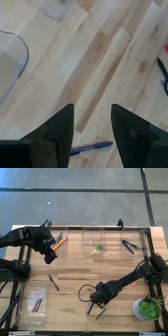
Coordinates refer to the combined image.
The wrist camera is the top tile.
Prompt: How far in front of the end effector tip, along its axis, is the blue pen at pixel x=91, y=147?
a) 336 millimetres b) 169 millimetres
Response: b) 169 millimetres

